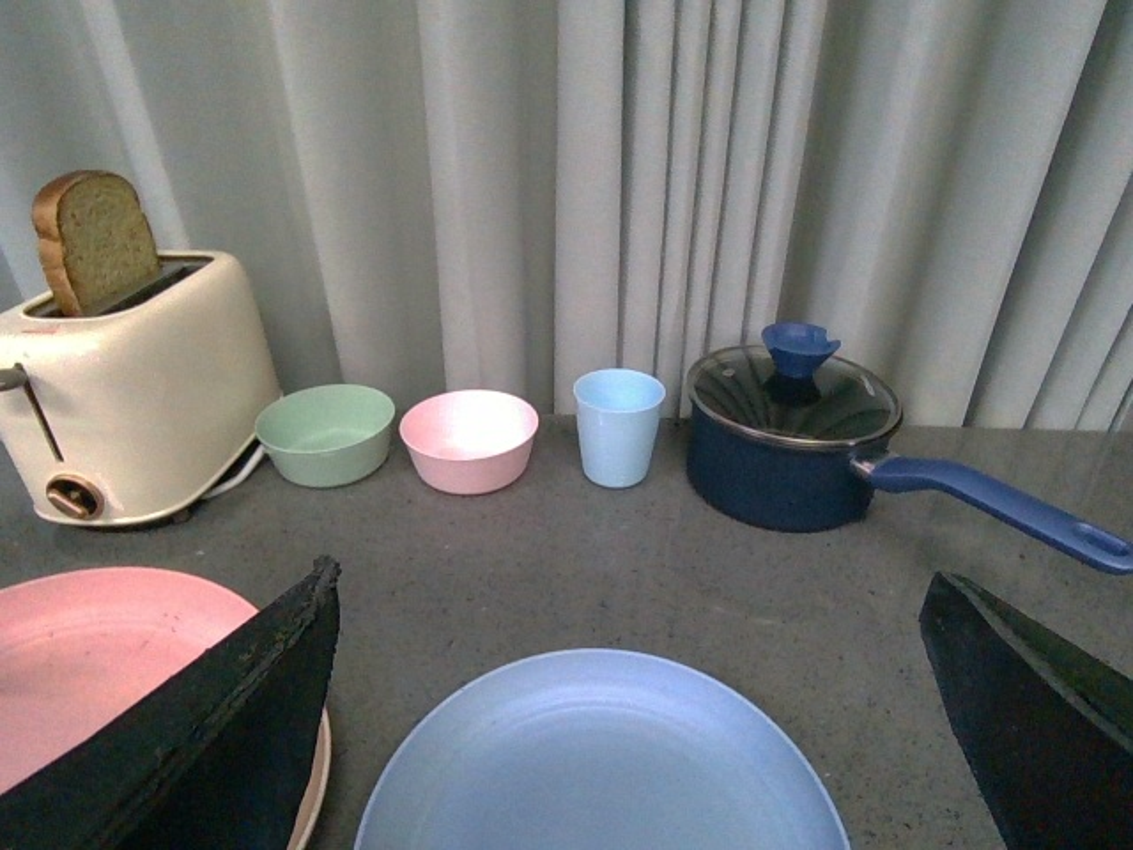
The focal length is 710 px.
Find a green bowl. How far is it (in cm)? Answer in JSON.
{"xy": [324, 434], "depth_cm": 65.2}
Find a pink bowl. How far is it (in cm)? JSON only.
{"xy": [470, 438], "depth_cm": 64.2}
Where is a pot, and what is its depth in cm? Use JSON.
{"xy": [797, 424], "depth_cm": 51.9}
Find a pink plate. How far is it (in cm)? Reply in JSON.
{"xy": [92, 638], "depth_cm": 41.2}
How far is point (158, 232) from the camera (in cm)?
62.6
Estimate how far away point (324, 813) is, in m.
0.353
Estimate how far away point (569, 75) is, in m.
0.539
